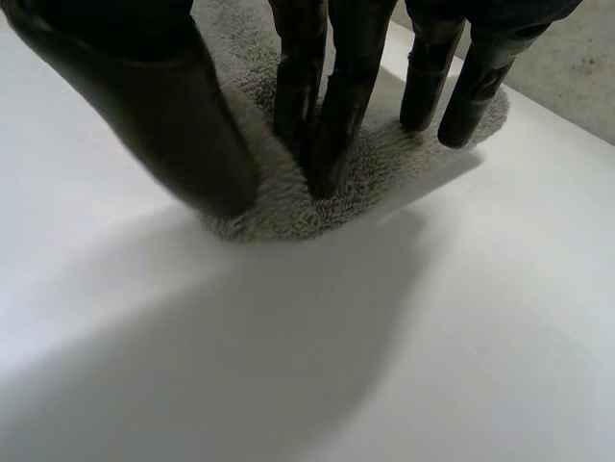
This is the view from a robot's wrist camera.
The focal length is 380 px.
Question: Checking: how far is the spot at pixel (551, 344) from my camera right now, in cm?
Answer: I'd say 24.7 cm.

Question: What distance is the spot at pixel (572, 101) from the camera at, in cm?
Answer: 56.7 cm.

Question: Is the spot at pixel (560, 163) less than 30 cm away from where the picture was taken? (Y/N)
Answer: N

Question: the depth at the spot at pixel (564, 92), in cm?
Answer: The depth is 56.9 cm.

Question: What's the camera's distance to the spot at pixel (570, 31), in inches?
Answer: Looks like 21.4 in.

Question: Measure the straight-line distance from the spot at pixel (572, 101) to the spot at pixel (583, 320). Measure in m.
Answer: About 0.443 m apart.

